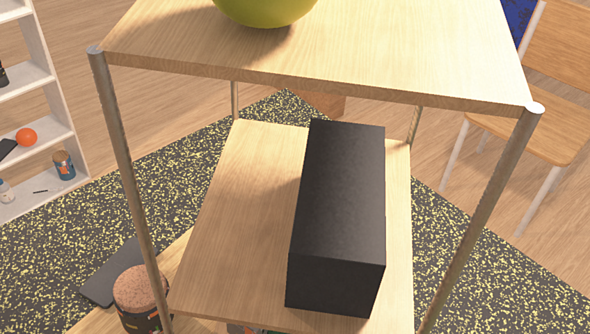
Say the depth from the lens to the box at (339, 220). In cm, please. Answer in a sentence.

The box at (339, 220) sits 48 cm from the camera.

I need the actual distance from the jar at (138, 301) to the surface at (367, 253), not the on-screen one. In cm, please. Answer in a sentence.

The distance separating the jar at (138, 301) and the surface at (367, 253) is roughly 45 cm.

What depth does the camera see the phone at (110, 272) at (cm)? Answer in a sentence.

Measured from the camera, the phone at (110, 272) is 88 cm away.

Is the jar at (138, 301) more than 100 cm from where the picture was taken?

no

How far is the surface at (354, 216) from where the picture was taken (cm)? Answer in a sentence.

The distance from the camera to the surface at (354, 216) is 48 cm.

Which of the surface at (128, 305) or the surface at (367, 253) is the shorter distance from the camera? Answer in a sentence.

Checking the surface at (128, 305) against the surface at (367, 253), the one with less depth is the surface at (367, 253).

